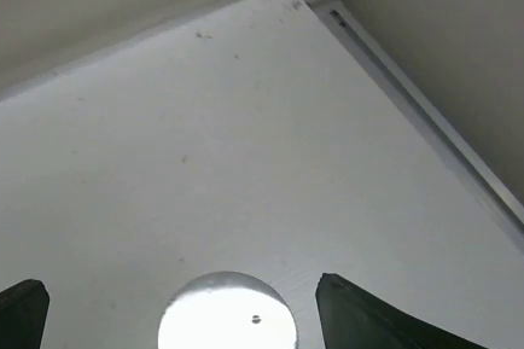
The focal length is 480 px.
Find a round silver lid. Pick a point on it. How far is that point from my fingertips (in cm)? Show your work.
Where the fingertips would meet: at (180, 288), depth ≈ 14.9 cm
Round silver lid: at (227, 344), depth ≈ 19.0 cm
Forward = object depth - fingertip depth = 19.0 - 14.9 = 4.1 cm
Right of the fingertips ≈ 1.7 cm
Down from the fingertips ≈ 2.8 cm
Total distance = √(forward² + right² + down²) = √(4.1² + 1.7² + 2.8²) = 5.2 cm
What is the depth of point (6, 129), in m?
0.427
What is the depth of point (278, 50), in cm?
45.1
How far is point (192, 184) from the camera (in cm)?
39.4
